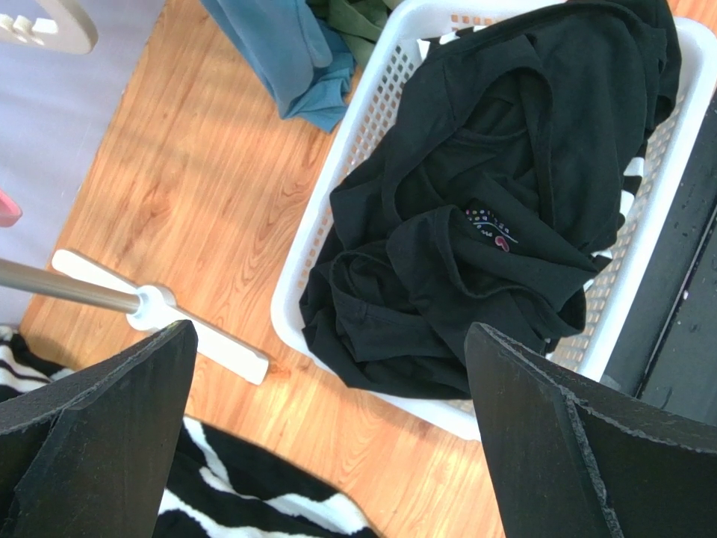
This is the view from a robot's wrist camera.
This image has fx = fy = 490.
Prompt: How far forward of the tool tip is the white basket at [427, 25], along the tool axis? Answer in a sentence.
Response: The approach depth from the fingertips to the white basket at [427, 25] is about 390 millimeters.

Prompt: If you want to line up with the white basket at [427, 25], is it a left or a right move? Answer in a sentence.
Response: Compared with the jaws, the white basket at [427, 25] is off to the right.

